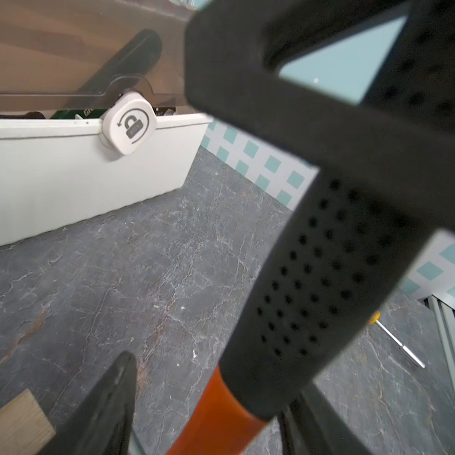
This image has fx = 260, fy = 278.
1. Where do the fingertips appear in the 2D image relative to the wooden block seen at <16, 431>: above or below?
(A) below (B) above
(B) above
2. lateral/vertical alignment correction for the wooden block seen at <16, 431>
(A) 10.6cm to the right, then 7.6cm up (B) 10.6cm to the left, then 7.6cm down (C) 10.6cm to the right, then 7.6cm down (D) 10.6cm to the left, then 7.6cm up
(B) 10.6cm to the left, then 7.6cm down
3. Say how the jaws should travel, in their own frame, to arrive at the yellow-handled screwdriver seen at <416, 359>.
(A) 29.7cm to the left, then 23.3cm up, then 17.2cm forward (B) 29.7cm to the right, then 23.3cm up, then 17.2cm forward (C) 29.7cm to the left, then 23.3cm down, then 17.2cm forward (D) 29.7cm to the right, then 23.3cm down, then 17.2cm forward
(D) 29.7cm to the right, then 23.3cm down, then 17.2cm forward
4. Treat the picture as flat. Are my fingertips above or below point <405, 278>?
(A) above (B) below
(B) below
